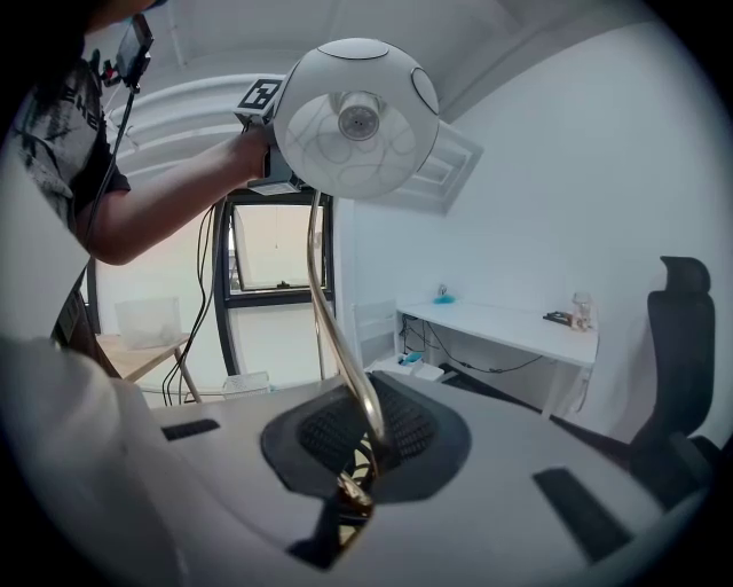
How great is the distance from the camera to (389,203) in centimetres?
126.0

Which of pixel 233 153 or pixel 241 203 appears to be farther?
pixel 241 203

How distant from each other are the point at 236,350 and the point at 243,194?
133.1 centimetres

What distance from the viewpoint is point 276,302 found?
4.276 ft

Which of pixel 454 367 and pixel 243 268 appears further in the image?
pixel 243 268

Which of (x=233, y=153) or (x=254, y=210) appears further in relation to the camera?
(x=254, y=210)

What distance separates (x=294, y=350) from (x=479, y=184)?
2046 millimetres

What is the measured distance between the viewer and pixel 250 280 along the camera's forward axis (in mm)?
1394

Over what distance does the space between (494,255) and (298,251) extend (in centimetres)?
162.4

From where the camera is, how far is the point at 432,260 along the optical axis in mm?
1434

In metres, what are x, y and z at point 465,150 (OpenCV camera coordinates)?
(0.793, -1.136, 1.065)

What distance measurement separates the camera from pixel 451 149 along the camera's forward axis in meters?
1.09

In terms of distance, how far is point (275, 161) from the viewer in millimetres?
178

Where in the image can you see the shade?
(357, 114)

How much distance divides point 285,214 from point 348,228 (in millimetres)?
726

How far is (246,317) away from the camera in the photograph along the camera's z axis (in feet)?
4.05

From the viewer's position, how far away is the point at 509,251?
97.4cm

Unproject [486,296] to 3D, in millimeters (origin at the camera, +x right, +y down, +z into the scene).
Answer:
(894, 42, 1160)
